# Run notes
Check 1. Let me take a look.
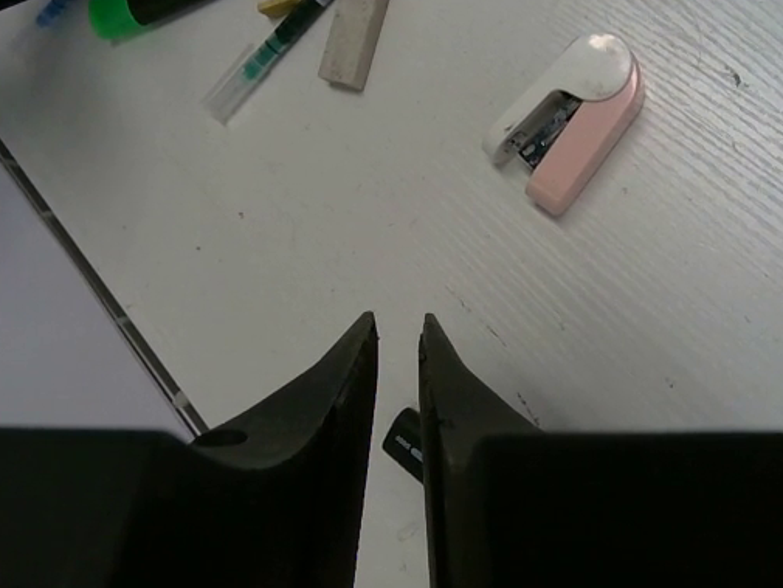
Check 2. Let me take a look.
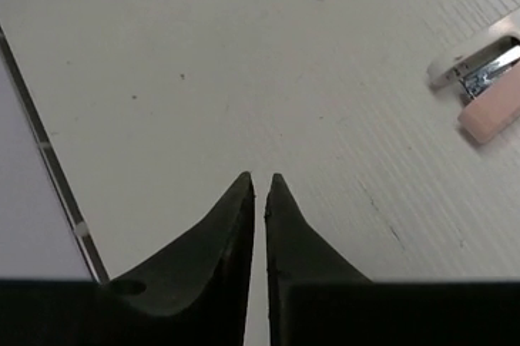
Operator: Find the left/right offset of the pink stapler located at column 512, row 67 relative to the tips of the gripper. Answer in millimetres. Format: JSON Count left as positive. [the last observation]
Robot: {"left_mm": -102}
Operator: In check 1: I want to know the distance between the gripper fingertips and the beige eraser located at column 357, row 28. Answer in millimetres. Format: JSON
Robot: {"value_mm": 183}
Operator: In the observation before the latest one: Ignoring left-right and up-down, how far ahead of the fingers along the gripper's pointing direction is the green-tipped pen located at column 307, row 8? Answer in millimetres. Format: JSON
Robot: {"value_mm": 203}
